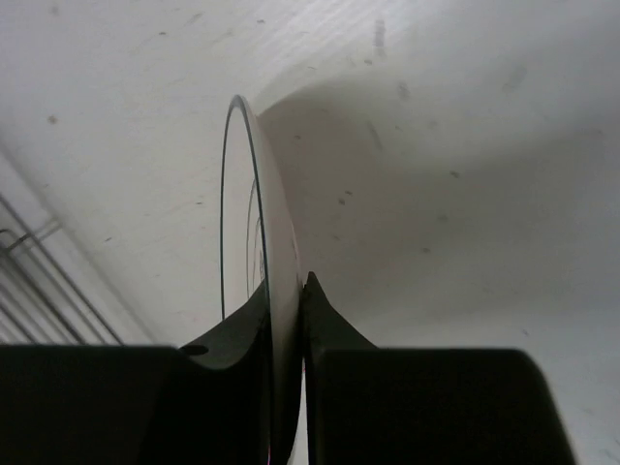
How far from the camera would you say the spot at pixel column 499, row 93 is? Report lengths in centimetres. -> Roughly 16.0 cm.
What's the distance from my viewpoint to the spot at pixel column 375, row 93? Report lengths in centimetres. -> Roughly 17.8 cm.
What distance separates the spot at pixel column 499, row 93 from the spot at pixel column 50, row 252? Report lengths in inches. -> Roughly 14.7 in.
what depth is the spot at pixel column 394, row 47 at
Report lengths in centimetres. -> Roughly 16.6 cm.
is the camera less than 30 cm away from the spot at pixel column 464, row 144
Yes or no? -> Yes.
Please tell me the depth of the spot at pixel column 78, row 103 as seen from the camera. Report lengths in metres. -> Roughly 0.245 m.
